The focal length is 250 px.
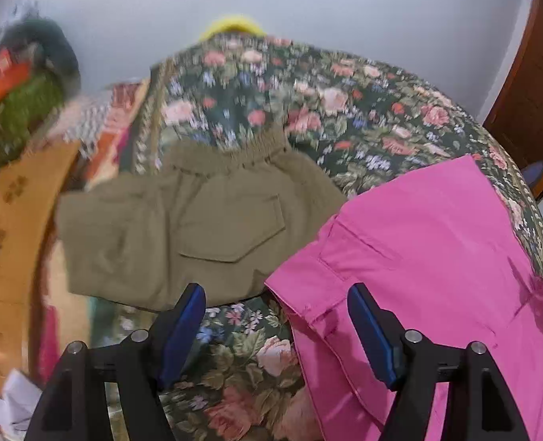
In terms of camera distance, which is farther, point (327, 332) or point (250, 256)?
point (250, 256)

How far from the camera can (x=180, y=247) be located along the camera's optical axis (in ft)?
0.788

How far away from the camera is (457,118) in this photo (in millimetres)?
336

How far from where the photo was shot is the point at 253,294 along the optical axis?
217 mm

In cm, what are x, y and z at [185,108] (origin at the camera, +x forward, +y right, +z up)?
(33.8, -13.5, 17.5)

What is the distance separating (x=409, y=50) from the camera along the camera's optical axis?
1045 millimetres

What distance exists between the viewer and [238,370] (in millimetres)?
180

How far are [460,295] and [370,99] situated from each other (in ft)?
1.212

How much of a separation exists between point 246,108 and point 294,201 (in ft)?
0.683

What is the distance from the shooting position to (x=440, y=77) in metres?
1.208

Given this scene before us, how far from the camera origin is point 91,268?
0.188 metres

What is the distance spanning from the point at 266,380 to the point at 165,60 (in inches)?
22.69

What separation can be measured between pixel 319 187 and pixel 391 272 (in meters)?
0.109

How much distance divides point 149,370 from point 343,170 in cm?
24.7

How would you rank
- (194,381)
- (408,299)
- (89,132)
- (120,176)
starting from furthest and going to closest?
(89,132), (120,176), (194,381), (408,299)

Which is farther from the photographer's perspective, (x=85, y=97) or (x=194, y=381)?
(x=85, y=97)

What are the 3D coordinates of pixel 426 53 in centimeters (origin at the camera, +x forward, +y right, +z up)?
(105.5, 98.5, 108.3)

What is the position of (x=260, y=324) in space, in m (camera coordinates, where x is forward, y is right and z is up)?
(0.206, -0.010, -0.093)

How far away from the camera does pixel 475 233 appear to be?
179mm

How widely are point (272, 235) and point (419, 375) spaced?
0.186m

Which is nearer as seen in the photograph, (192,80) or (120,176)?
(120,176)

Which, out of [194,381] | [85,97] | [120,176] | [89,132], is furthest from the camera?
[85,97]

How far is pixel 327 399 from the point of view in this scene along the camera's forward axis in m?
0.118
